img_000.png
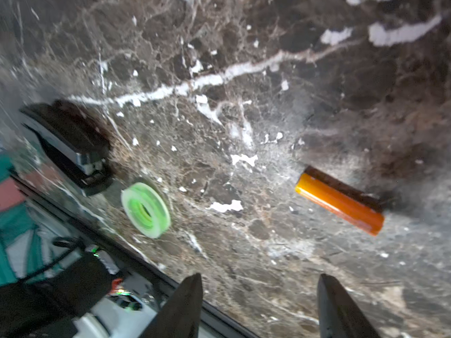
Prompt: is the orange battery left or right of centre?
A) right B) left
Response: A

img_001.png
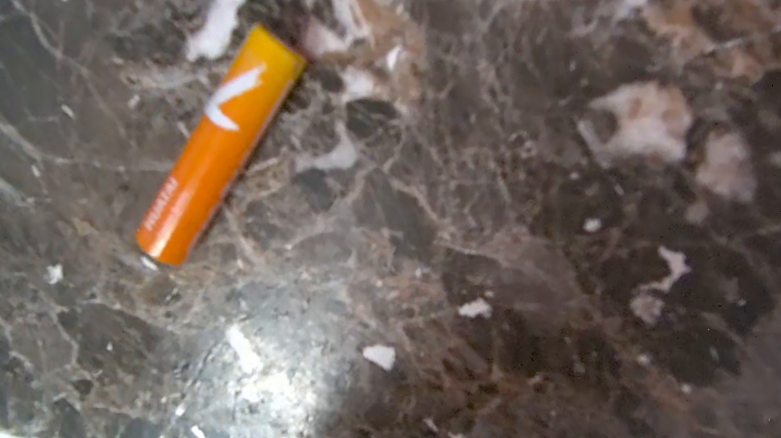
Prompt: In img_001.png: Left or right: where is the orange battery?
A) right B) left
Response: B

